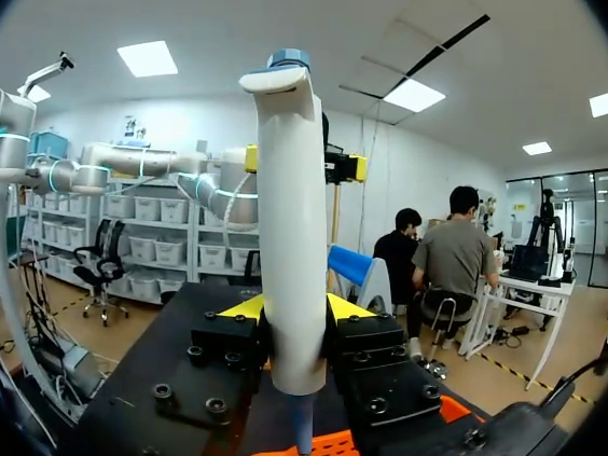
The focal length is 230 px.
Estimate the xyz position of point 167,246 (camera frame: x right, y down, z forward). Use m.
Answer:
(-1.314, 0.195, 1.917)

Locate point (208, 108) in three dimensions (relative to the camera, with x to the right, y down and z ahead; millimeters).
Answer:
(-1235, -1534, 2463)

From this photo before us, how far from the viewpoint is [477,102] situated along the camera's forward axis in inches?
74.11

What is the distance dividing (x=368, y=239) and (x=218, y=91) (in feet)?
9.18

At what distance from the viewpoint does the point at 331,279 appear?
2.44m

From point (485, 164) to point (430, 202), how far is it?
224.2 centimetres

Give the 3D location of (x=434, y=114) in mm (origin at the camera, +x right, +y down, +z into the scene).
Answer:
(1847, -1543, 2505)

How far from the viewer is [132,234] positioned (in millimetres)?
2082

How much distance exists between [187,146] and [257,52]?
4.766ft

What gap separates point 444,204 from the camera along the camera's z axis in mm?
3409

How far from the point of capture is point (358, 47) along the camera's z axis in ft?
4.91

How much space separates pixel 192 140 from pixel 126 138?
1.04 metres

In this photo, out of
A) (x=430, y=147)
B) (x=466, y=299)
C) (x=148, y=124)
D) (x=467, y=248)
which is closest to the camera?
(x=466, y=299)

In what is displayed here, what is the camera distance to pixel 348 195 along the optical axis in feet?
9.65

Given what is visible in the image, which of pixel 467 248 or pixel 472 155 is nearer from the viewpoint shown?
pixel 467 248

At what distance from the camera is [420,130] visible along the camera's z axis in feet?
10.30

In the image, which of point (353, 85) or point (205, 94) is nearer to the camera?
point (353, 85)

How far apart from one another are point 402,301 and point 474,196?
41.43 inches

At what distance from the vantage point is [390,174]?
311.2cm

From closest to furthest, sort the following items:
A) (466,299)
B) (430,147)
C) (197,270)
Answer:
1. (466,299)
2. (197,270)
3. (430,147)

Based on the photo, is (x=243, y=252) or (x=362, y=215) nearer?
(x=243, y=252)

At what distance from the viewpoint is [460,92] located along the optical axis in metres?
1.79

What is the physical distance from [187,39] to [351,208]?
9.032 ft
